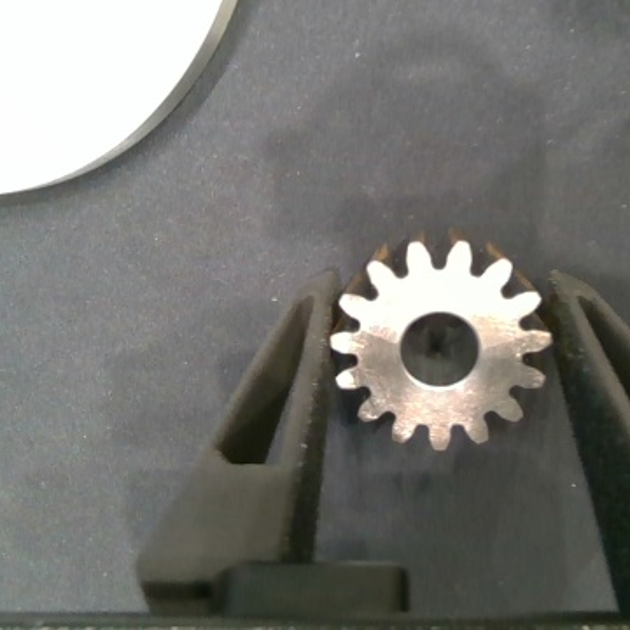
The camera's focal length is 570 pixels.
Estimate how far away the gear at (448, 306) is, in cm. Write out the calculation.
Physical size: about 3.6 cm
Edges: (423, 423), (463, 240)
Size in the image = sqrt((463 - 423)^2 + (423 - 240)^2) = 187 px
Distance = focal length * physical size / size in the image = 570 * 3.6 / 187 = 11.0 cm
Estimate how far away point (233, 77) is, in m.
0.121
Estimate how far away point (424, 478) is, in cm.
14.2
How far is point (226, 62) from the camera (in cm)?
12.0
